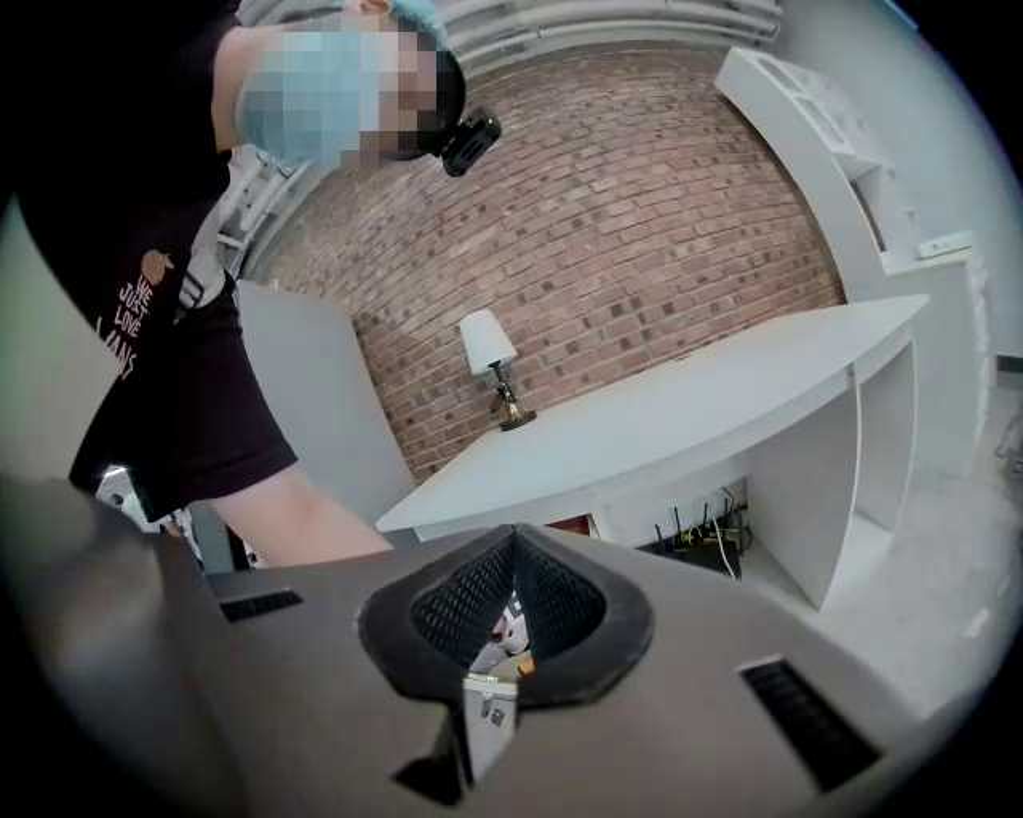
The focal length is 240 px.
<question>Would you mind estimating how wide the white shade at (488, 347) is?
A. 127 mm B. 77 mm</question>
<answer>A</answer>
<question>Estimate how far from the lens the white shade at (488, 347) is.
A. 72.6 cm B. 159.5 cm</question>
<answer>A</answer>
